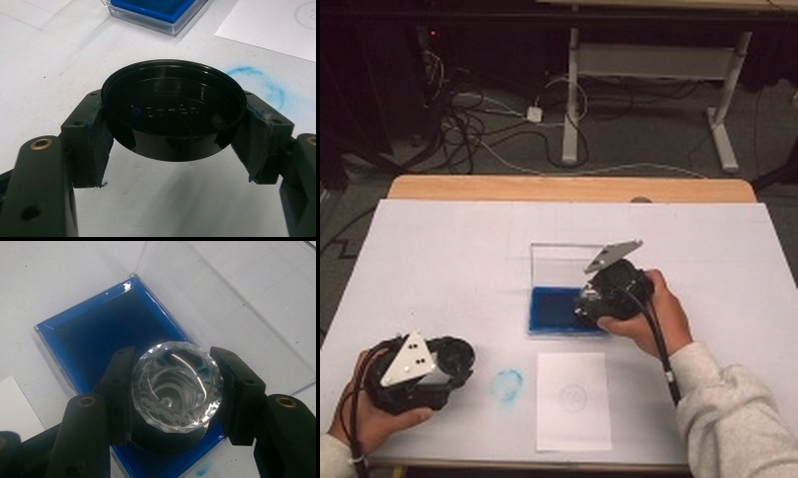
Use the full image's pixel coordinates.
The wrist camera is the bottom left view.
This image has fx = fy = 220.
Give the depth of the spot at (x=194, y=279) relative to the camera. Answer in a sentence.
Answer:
From the lens, the spot at (x=194, y=279) is about 20.3 cm away.
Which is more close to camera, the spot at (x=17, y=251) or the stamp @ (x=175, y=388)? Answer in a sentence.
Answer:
The spot at (x=17, y=251) and the stamp @ (x=175, y=388) differ in depth, and the closer of them is the stamp @ (x=175, y=388).
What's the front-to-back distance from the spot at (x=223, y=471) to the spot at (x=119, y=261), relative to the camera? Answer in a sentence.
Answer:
How much farther the spot at (x=119, y=261) is than the spot at (x=223, y=471) from the camera: 5.9 cm.
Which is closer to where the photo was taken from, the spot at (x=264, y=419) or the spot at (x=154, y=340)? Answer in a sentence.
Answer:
Weighing the spot at (x=264, y=419) against the spot at (x=154, y=340) for camera distance, the nearer is the spot at (x=264, y=419).
